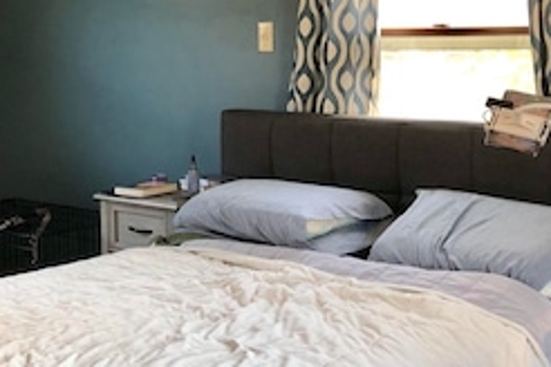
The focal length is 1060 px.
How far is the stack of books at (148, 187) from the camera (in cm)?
434.4
